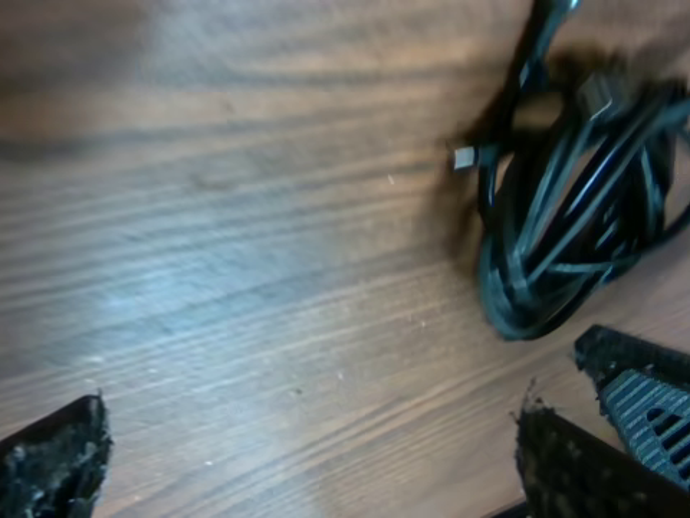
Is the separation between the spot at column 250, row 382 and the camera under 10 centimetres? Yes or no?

No.

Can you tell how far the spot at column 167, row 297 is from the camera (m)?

0.148 metres.

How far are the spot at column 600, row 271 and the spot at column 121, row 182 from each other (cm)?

It comes to 18.6 centimetres.

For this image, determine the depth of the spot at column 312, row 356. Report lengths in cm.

About 19.1 centimetres.

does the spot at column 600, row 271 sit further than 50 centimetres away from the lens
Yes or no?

No.

